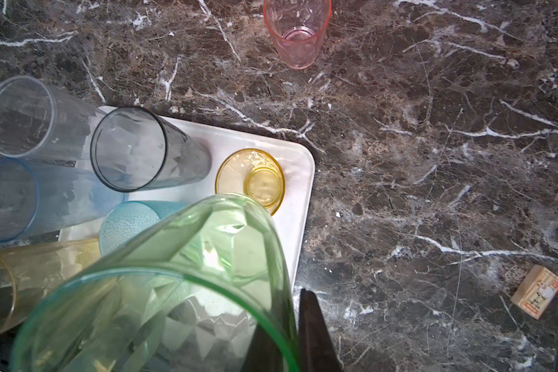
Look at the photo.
Guess the length of the small wooden block. Round it.
Roughly 6 centimetres.
What's the distance between the tray at (222, 140) and the small wooden block at (539, 288)? Round it.
Roughly 48 centimetres.
Tell me the distance from the camera to the tray. Round it.
Roughly 38 centimetres.
